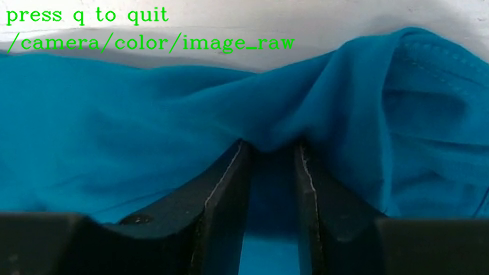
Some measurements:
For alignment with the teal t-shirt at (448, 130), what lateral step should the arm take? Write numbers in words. right six centimetres
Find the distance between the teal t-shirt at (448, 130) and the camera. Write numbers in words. thirteen centimetres
